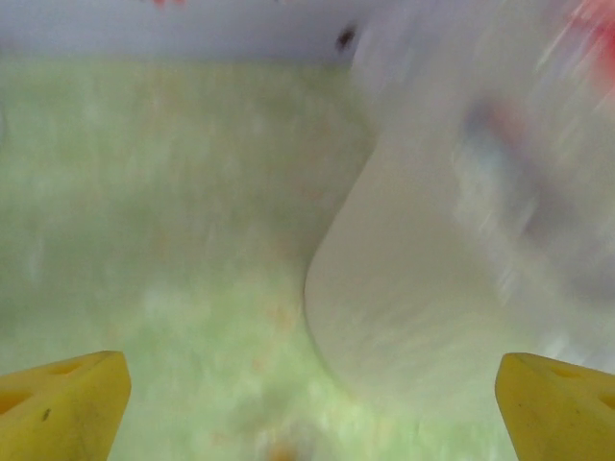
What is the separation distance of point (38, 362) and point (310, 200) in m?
0.29

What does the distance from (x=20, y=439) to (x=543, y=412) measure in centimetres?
9.7

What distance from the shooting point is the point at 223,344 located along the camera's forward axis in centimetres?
32.8

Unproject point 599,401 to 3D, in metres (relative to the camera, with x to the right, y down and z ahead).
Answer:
(0.053, 0.031, 0.067)

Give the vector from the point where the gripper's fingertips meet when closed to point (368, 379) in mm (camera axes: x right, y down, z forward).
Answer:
(50, 95, 217)

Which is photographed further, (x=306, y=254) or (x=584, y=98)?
(x=306, y=254)

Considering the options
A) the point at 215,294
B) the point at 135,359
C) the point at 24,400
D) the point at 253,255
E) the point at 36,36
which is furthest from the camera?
the point at 36,36

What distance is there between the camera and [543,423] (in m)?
0.08

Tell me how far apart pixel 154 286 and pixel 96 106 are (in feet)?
0.73

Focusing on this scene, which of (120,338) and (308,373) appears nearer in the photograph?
(120,338)

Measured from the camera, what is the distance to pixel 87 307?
12.12 inches

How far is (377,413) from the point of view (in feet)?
1.12

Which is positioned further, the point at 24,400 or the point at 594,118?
the point at 594,118

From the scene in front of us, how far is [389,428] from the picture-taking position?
33.7 cm

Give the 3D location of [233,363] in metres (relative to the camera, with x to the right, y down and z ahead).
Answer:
(-0.064, 0.114, 0.322)

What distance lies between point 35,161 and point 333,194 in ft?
1.01

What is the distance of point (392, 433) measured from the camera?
33.5 centimetres

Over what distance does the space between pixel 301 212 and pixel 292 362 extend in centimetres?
16.4

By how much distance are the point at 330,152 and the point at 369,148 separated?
0.06 meters

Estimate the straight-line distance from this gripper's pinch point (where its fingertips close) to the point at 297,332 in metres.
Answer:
0.27

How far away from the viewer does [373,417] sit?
33.8 cm

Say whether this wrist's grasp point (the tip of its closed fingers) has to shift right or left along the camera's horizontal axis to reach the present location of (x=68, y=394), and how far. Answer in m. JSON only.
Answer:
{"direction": "left", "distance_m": 0.045}

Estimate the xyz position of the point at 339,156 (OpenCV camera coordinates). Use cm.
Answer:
(4.2, -9.6, 49.1)

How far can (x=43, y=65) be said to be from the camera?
0.41 metres

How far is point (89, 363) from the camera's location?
0.259ft

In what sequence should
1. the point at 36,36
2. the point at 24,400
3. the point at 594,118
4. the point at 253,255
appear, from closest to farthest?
the point at 24,400
the point at 594,118
the point at 253,255
the point at 36,36

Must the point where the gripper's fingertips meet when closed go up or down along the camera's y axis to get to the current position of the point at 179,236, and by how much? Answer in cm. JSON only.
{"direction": "up", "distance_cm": 2.3}
